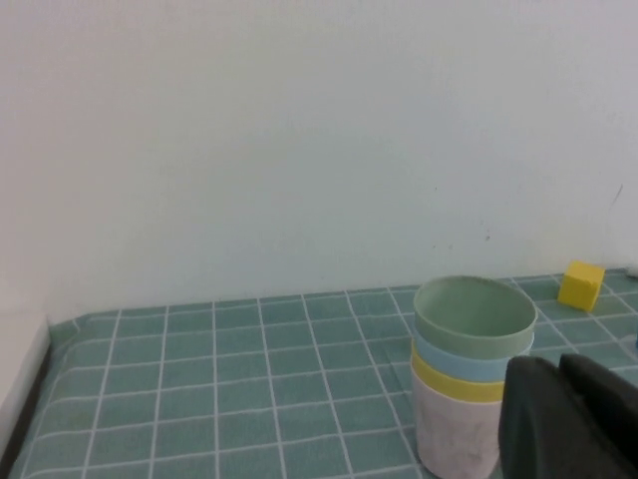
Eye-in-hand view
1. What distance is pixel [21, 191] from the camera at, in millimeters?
586 millimeters
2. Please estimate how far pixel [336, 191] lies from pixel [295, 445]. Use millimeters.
273 millimeters
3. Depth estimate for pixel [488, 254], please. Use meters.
0.713 meters
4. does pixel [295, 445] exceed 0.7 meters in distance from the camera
Nope
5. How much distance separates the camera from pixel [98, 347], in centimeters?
59.7 centimeters
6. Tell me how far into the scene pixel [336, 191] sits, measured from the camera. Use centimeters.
64.2 centimeters
